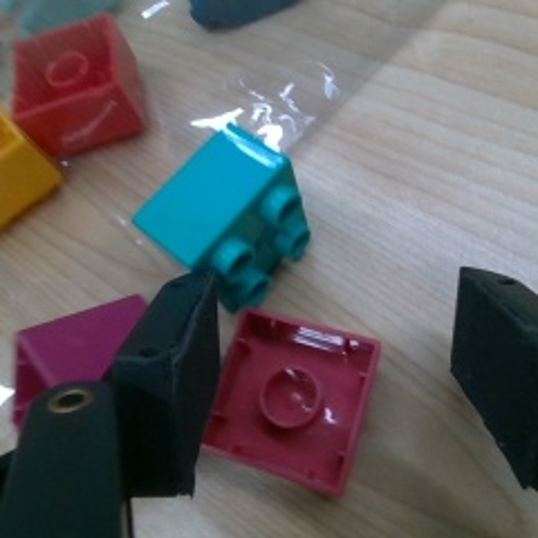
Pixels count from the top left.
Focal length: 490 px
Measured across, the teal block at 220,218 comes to 1.3 inches.
